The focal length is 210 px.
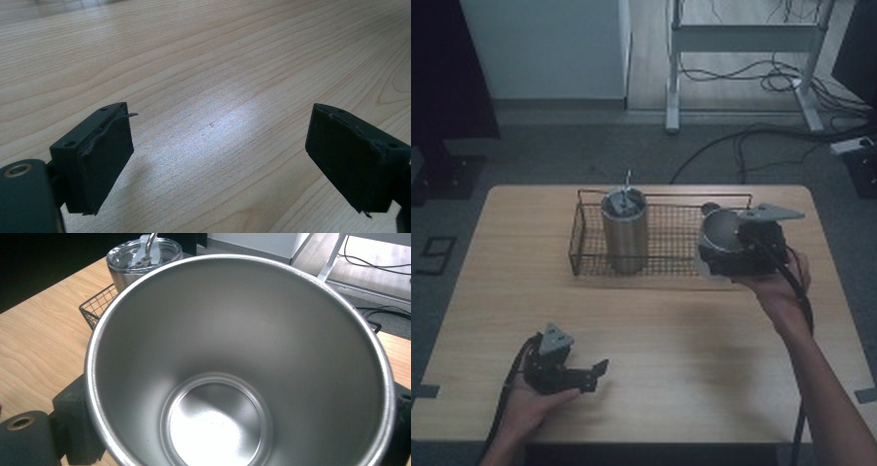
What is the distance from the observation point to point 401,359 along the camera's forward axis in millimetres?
334

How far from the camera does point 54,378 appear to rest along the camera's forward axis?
0.33 meters

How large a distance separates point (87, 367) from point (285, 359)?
81mm

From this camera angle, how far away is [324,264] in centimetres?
160.3

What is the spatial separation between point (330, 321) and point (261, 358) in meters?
0.04

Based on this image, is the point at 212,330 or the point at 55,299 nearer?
the point at 212,330

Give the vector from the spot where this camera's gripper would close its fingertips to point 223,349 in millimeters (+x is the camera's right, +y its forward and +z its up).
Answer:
(1, 1, 7)

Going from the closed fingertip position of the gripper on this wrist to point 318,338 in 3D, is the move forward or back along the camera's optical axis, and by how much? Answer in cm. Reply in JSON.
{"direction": "back", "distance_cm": 2.7}

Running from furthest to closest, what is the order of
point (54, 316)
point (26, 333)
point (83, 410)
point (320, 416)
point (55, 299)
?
1. point (55, 299)
2. point (54, 316)
3. point (26, 333)
4. point (320, 416)
5. point (83, 410)

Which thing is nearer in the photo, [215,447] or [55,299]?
[215,447]

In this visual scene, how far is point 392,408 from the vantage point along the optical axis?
0.191 ft

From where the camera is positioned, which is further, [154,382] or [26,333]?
[26,333]

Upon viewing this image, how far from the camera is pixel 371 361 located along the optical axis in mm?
68

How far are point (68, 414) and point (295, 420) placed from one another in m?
0.09

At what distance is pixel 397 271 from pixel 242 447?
2.20 m

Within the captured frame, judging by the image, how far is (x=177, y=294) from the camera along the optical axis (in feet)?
0.30

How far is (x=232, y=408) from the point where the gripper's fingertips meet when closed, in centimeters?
2.8

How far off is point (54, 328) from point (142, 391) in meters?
0.41

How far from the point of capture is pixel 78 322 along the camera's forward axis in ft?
1.36

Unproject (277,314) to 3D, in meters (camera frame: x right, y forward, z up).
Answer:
(0.032, 0.094, 0.015)

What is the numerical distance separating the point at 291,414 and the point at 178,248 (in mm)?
224

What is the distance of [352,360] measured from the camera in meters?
0.07

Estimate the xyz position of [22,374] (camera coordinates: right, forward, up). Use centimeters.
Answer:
(-29.8, 33.9, -4.1)

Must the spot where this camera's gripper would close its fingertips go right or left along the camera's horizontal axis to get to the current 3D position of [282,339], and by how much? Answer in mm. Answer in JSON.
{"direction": "right", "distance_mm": 27}

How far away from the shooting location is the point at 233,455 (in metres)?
0.10

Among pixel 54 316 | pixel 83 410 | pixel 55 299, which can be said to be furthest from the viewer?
pixel 55 299

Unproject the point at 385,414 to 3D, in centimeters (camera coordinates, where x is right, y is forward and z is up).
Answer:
(5.0, 5.8, -1.8)
